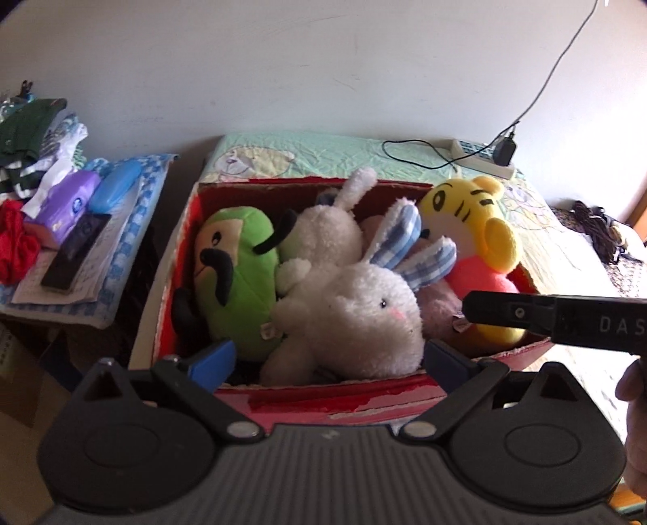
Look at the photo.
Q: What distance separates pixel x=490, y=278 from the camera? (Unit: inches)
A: 8.7in.
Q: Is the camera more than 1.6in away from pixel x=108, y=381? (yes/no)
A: Yes.
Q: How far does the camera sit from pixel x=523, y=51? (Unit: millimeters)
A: 470mm.
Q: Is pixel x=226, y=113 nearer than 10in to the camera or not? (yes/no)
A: No.
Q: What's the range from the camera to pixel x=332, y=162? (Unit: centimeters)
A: 55.7cm.
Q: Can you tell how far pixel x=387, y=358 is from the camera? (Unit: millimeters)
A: 154mm.
